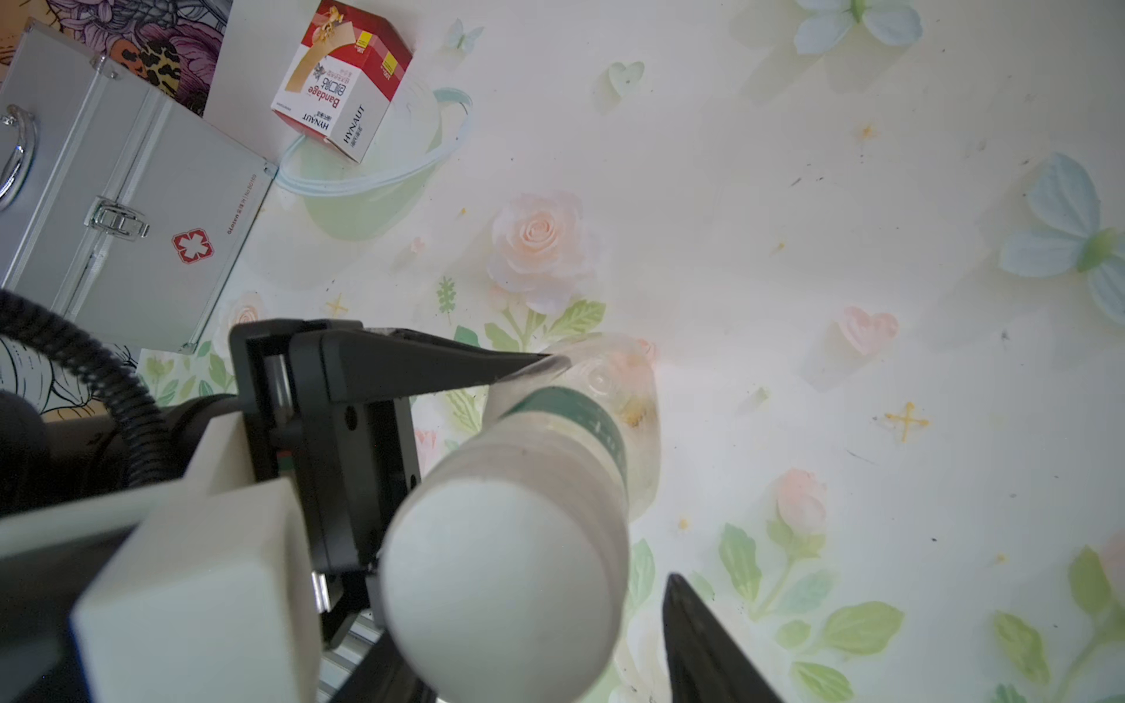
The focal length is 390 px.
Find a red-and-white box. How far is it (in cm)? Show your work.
Position in the image: (340, 79)
Opposite edges: (296, 53), (391, 100)
Span in pixels = sqrt((391 - 296)**2 + (100 - 53)**2) = 106 px
True span ~ 11.3 cm
Distance from the camera = focal length * true span / span in pixels = 390 * 11.3 / 106 = 41.6 cm
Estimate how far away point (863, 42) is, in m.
0.32
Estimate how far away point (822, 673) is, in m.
0.28
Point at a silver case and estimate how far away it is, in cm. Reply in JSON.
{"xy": [122, 201], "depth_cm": 38.9}
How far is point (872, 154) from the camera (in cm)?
30.9
